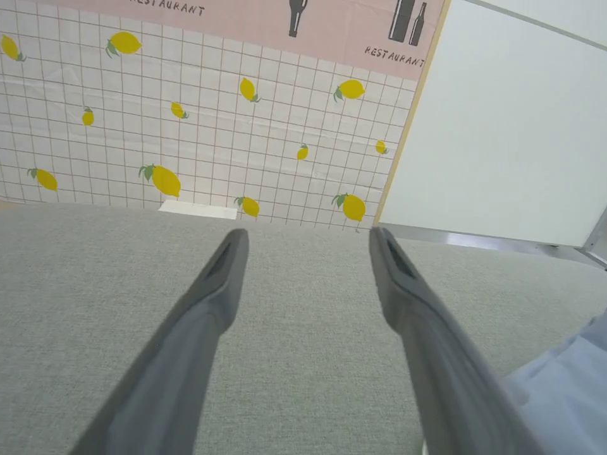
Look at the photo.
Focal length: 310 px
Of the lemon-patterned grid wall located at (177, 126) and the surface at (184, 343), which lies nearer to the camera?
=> the surface at (184, 343)
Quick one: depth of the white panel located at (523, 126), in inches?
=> 45.4 in
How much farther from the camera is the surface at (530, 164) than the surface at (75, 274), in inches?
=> 37.1 in
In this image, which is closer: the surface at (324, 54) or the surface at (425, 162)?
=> the surface at (324, 54)
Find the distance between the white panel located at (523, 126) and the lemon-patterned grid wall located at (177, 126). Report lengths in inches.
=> 48.4 in
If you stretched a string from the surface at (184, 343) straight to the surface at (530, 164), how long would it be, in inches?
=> 60.2 in
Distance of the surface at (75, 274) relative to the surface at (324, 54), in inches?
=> 30.1 in
